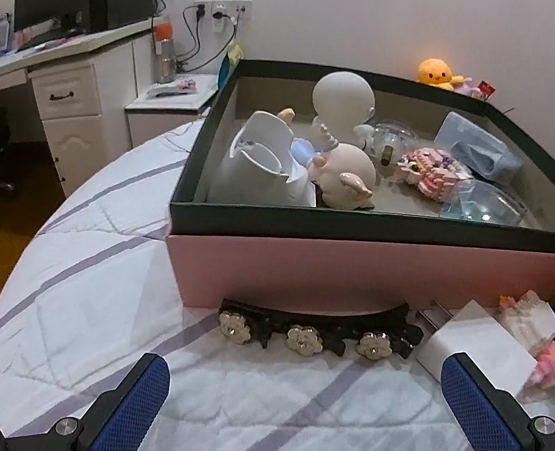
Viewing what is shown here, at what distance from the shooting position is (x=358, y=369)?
0.129 m

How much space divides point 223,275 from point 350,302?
0.198 ft

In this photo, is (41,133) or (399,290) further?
(41,133)

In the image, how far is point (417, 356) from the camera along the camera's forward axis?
0.440ft

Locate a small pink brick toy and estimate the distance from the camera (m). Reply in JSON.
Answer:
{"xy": [544, 362], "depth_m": 0.116}

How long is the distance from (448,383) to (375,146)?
0.192 meters

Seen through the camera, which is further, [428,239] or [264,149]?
[264,149]

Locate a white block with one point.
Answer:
(476, 352)

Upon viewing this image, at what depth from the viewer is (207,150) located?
0.174 meters

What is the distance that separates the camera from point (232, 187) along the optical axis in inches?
6.10

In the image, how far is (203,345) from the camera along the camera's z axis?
0.438 ft

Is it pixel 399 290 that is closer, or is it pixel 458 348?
pixel 458 348

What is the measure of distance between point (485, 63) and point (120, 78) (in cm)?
144.7

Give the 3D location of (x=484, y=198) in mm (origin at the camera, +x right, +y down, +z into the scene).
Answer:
(133, -21, 182)

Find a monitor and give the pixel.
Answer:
(53, 12)

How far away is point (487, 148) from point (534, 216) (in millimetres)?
81

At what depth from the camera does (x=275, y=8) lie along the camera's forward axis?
3.676 feet

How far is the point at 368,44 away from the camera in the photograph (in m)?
1.160

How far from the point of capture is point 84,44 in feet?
2.522

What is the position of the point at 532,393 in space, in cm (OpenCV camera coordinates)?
(13.2, 8.4, 11.5)
